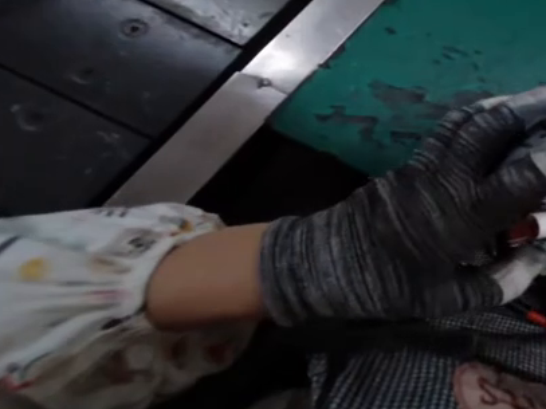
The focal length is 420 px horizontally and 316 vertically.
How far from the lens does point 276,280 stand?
194 millimetres

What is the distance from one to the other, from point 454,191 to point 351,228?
0.048 m

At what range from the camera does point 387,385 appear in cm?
23.1

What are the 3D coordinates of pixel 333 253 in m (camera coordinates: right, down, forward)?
(0.023, 0.027, 0.187)

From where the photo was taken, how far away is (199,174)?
0.344 m

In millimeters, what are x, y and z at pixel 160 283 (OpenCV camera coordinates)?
(-39, 41, 227)

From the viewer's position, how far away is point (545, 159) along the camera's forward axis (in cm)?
12.9

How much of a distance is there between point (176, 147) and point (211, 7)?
133mm

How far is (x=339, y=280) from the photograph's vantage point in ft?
0.606

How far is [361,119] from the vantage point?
29.5 centimetres

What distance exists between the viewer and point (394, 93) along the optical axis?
0.284 meters

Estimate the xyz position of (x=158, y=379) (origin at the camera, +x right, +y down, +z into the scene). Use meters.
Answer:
(-0.041, 0.100, 0.252)

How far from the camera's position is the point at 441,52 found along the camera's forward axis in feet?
0.879

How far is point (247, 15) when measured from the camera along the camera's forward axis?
0.320m
